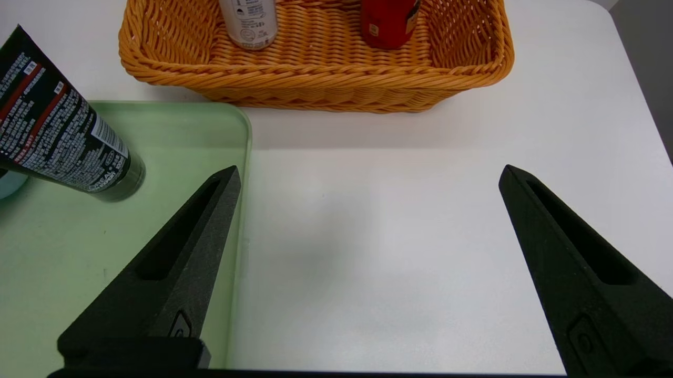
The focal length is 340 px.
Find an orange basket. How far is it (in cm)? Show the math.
Pixel: (318, 70)
Opposite edges: (120, 56), (513, 56)
Span in pixels = 513 - 120 = 393 px
Actual span ≈ 29.1 cm
Distance = focal length * actual span / span in pixels = 340 * 29.1 / 393 = 25.2 cm
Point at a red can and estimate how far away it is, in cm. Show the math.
Pixel: (393, 16)
Opposite edges: (361, 24), (415, 24)
Span in pixels = 415 - 361 = 54 px
Actual span ≈ 5.2 cm
Distance = focal length * actual span / span in pixels = 340 * 5.2 / 54 = 32.7 cm
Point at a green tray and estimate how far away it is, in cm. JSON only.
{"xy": [73, 237], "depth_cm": 27.8}
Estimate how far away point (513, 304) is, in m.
0.276
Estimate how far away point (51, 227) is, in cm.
28.1
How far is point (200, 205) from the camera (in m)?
0.098
